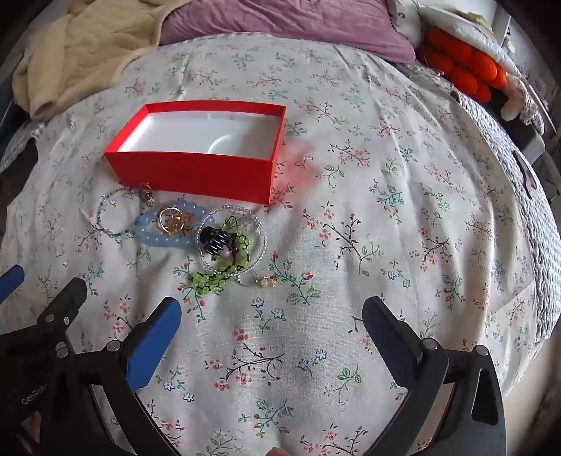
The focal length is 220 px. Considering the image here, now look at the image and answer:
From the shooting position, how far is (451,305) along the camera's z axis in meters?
0.159

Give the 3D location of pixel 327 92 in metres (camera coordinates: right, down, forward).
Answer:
(0.088, -0.240, 0.293)

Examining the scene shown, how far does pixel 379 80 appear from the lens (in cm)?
30.7

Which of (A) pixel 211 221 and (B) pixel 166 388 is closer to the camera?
(B) pixel 166 388

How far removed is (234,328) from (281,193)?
13.3 cm

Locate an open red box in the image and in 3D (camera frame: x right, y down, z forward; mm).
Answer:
[196,175], at (-70, -56, 181)

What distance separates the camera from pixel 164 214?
19.7 cm

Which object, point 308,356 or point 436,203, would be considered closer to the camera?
point 308,356

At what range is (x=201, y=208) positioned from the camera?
0.198 metres

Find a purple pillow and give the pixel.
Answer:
(290, 24)

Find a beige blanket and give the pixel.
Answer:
(81, 49)

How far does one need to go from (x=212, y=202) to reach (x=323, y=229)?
0.109 m

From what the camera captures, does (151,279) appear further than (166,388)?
Yes

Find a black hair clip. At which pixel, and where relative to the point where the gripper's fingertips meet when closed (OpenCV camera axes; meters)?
(216,242), offset (-0.050, -0.032, 0.048)

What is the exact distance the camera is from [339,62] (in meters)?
0.317

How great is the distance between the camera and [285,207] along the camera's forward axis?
0.659 ft

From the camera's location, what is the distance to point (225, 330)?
0.511 feet

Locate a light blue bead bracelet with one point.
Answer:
(168, 240)

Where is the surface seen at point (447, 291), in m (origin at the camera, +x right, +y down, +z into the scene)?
(0.182, 0.057, 0.167)

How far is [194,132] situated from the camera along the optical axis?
201 millimetres

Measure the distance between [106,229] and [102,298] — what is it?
0.245ft

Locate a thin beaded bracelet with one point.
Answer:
(104, 213)

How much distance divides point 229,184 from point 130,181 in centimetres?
12.4
